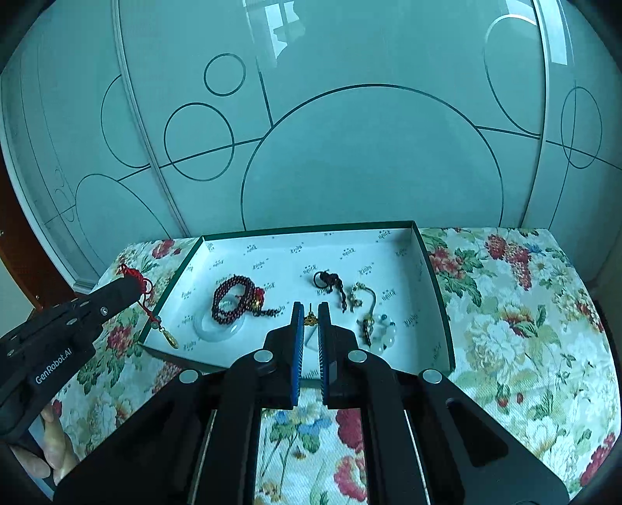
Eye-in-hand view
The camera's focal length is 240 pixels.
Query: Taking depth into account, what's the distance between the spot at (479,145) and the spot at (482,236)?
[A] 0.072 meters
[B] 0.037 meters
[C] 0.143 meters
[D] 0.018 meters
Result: [C]
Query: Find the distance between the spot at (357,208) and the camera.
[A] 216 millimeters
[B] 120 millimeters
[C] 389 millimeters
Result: [C]
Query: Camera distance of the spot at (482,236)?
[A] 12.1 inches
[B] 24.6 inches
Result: [A]
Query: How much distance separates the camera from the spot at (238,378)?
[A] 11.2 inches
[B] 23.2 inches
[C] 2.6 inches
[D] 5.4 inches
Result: [C]
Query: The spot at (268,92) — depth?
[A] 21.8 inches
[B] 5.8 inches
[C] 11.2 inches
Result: [C]
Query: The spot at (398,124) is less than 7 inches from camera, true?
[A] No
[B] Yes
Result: [A]
